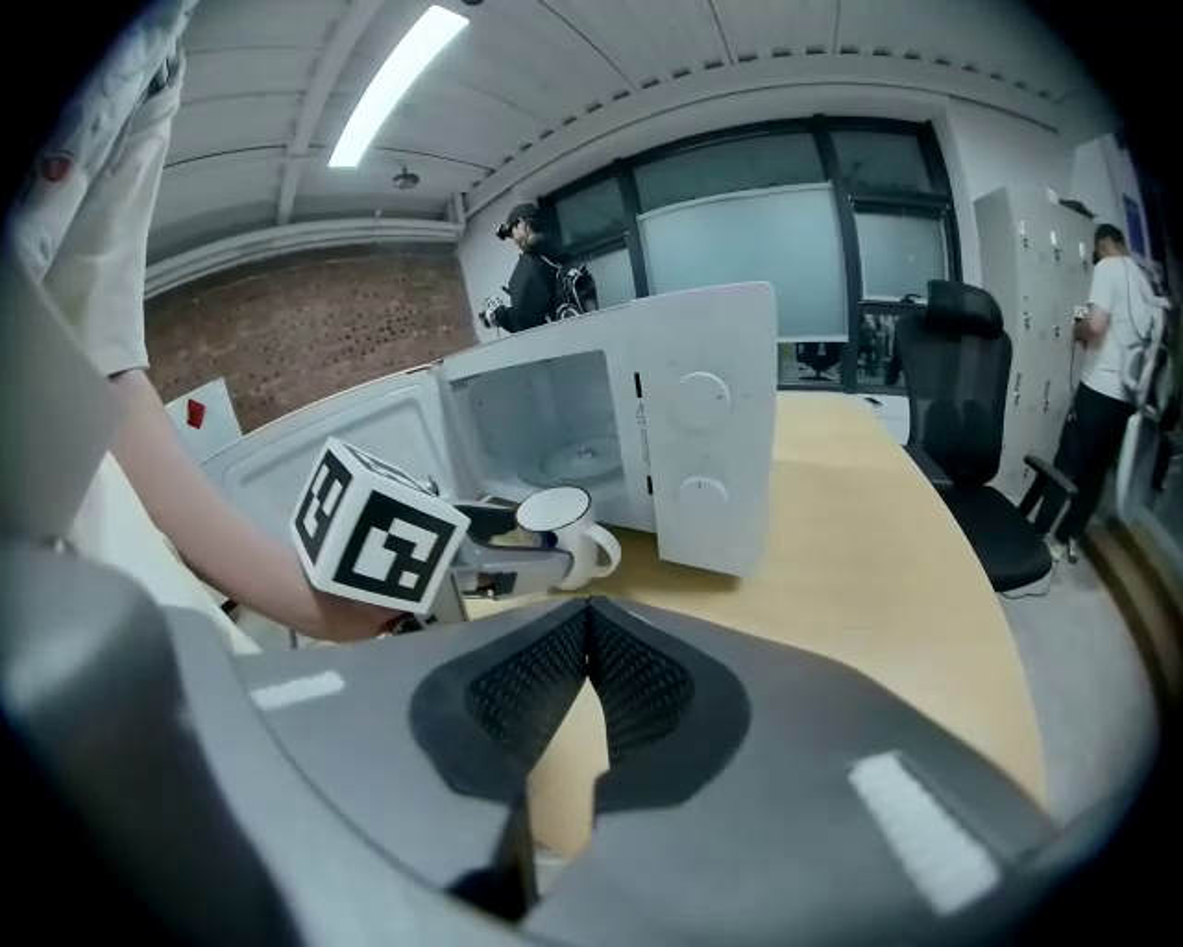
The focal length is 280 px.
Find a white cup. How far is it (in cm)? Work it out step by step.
Pixel: (561, 511)
Endpoints: (542, 491), (595, 578)
Size in pixels = √((595 − 542)² + (578 − 491)²) = 102 px
Physical size ≈ 10.4 cm
Depth = focal length × physical size / size in pixels = 280 × 10.4 / 102 = 28.5 cm
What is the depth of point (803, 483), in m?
0.346
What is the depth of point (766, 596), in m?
0.220
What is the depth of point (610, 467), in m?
0.415
